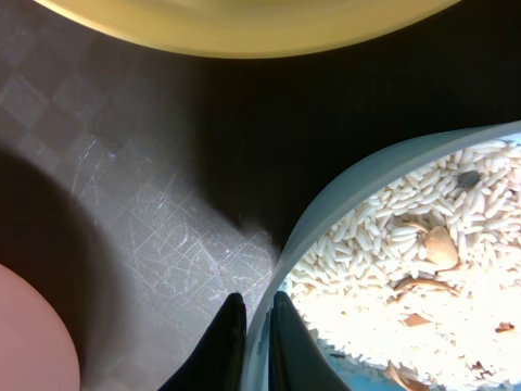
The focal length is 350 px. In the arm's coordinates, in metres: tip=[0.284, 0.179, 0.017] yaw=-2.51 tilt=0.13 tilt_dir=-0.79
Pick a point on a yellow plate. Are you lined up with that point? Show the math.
Yellow plate: pixel (232, 28)
Going straight down, the gripper lands at: (254, 271)
Error right in the image ≈ -0.006 m
Error up in the image ≈ 0.075 m
Image right, in the arm's axes = (cos(yaw), sin(yaw)) = (cos(-2.51), sin(-2.51)) = (-0.807, -0.590)
Image up, in the arm's axes = (-sin(yaw), cos(yaw)) = (0.590, -0.807)
Move = error right * image right + error up * image up = -0.006 * (-0.807, -0.590) + 0.075 * (0.590, -0.807) = (0.049, -0.057) m
New position = tip + move = (0.284, 0.179) + (0.049, -0.057) = (0.333, 0.122) m
Length of the move = sqrt(0.049^2 + (-0.057)^2) = 0.075 m
Lined up (within 0.02 m)? 0.075 >= 0.02, so no
